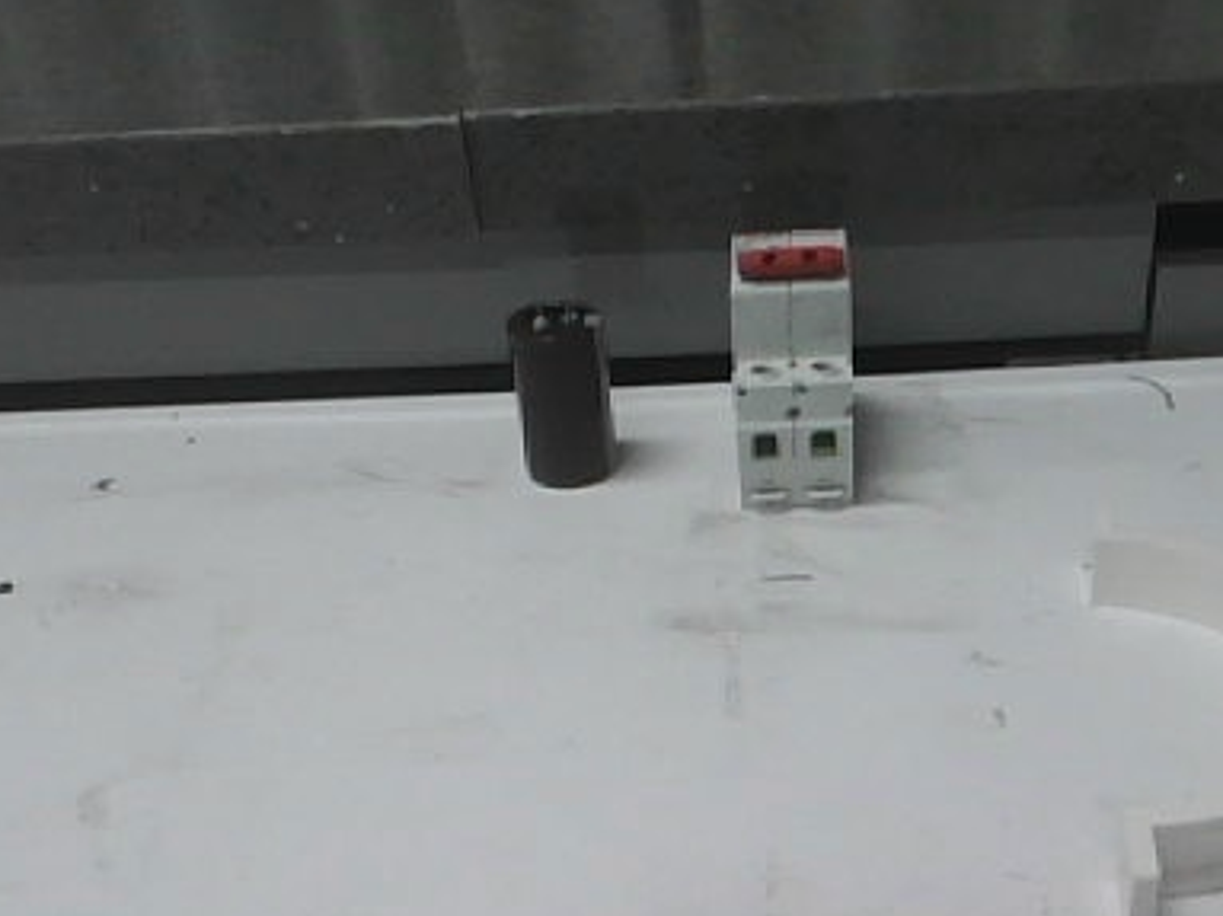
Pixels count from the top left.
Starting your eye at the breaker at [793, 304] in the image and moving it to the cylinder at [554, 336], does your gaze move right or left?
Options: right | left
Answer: left
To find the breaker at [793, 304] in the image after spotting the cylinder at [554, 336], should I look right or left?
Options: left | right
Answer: right
